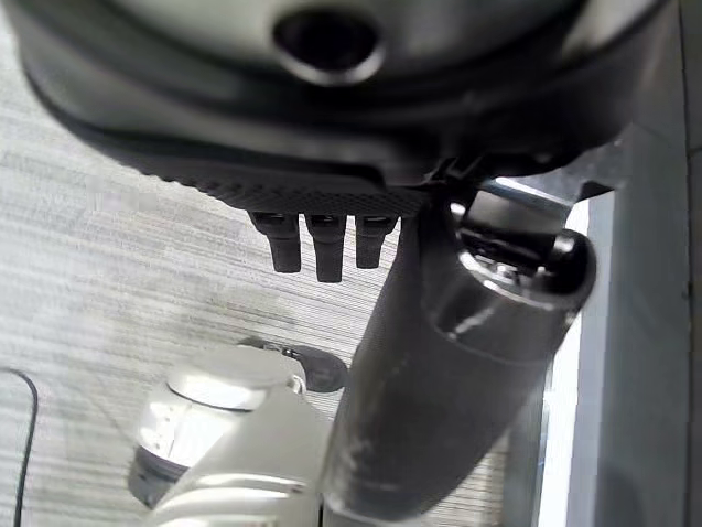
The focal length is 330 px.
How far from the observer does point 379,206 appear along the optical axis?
8.2 centimetres

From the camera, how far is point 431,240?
0.068 metres

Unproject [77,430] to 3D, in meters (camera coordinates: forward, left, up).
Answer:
(0.432, 0.349, -0.214)

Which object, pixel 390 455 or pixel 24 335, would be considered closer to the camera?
pixel 390 455

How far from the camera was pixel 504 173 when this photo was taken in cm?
6.2

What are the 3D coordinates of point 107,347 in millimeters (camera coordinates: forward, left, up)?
(454, 323, -113)

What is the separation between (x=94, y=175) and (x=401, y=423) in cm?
56.4

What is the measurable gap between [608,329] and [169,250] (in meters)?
0.707

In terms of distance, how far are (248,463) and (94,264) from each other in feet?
1.427

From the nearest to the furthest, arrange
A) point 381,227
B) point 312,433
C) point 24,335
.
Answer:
point 381,227 < point 312,433 < point 24,335

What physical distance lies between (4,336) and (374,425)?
22.04 inches

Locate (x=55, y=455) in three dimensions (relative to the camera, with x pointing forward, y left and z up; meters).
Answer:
(0.421, 0.371, -0.242)

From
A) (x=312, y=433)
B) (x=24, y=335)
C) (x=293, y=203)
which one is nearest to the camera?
(x=293, y=203)

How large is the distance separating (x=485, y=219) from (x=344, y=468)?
0.082m

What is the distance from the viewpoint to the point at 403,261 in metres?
0.076

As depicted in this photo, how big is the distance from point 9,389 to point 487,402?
585mm

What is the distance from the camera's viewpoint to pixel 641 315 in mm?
561

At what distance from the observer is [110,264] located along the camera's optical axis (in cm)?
46.8

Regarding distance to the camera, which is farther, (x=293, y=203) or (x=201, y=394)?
(x=201, y=394)

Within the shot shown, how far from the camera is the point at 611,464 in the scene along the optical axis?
0.487 meters

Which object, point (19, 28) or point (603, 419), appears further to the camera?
point (603, 419)

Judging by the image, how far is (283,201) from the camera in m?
0.082

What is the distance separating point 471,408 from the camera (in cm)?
7.0
